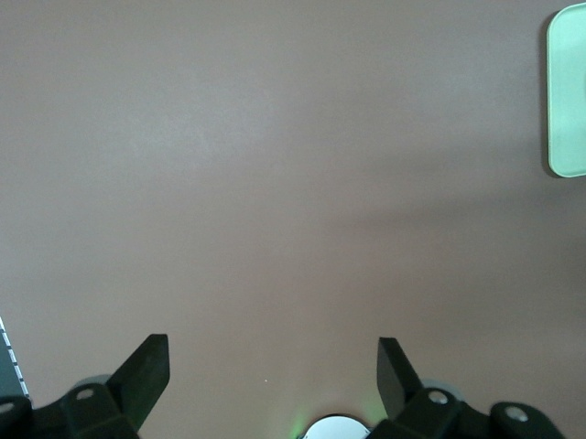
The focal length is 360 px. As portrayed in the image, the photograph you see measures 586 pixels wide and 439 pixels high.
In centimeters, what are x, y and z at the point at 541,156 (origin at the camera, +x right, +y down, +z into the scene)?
(42.0, -11.4, 60.0)

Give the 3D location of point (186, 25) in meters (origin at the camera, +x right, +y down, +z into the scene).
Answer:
(-0.181, -0.328, 0.582)

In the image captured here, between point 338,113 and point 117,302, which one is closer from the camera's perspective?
point 338,113

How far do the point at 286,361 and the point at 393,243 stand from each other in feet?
1.038

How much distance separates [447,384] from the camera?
2.299 ft

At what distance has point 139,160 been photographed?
0.635 m

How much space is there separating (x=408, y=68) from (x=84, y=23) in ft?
1.792

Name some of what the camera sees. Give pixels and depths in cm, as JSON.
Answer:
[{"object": "tray", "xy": [568, 100], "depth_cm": 57.7}]

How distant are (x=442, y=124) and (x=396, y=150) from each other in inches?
3.38

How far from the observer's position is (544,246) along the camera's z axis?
0.633m

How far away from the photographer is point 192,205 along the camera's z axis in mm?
648

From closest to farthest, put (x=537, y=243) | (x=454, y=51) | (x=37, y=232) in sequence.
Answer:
(x=454, y=51), (x=537, y=243), (x=37, y=232)

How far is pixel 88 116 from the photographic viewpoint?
622mm

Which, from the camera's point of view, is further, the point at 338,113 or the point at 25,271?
the point at 25,271

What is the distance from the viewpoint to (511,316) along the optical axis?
664 millimetres

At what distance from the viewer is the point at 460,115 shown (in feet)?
1.944

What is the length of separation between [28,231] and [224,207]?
1.268 ft

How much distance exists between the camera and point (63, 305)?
27.75 inches
